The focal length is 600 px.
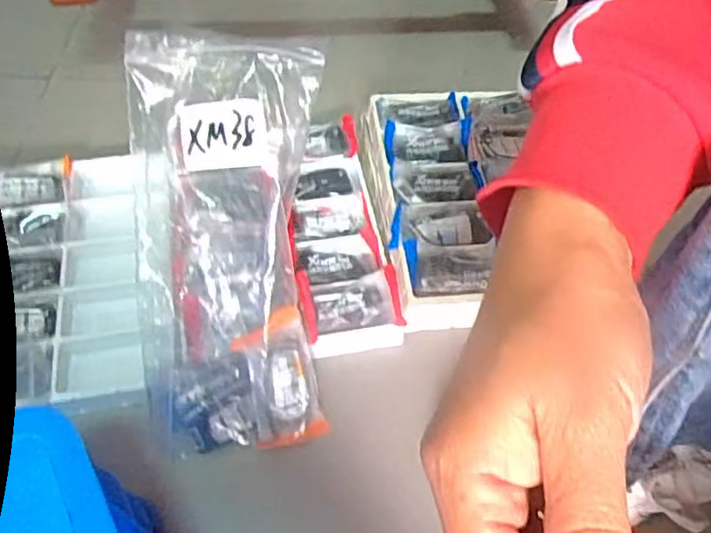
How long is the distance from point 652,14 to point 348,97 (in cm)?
49.7

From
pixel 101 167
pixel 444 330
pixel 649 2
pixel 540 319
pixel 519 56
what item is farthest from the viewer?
pixel 519 56

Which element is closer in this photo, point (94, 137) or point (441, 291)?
point (441, 291)

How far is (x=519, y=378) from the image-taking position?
0.150 metres

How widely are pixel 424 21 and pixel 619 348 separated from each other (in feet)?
2.169

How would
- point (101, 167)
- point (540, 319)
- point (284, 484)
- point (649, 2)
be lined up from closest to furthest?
point (540, 319) < point (649, 2) < point (284, 484) < point (101, 167)

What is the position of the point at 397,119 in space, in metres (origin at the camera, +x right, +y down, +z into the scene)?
(0.039, -0.139, 0.562)

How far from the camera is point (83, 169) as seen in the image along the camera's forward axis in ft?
1.801

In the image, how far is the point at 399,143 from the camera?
539 millimetres

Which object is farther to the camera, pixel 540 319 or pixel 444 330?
pixel 444 330

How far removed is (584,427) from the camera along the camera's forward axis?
145mm

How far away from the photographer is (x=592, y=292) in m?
0.159

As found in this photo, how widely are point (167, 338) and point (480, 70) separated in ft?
1.542

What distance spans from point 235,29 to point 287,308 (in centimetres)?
43.4

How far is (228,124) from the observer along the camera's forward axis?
1.211 ft

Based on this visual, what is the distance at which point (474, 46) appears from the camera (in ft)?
2.321

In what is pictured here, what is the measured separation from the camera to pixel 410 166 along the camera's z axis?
0.527 m

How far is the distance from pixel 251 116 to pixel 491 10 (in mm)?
507

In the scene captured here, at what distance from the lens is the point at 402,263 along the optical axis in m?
0.476

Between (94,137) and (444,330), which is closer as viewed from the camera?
(444,330)

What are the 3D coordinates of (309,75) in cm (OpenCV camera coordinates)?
(-2.9, -12.1, 37.7)

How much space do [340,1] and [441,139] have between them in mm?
299

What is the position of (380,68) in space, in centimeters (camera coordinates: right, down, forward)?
(2.8, -22.8, 68.6)
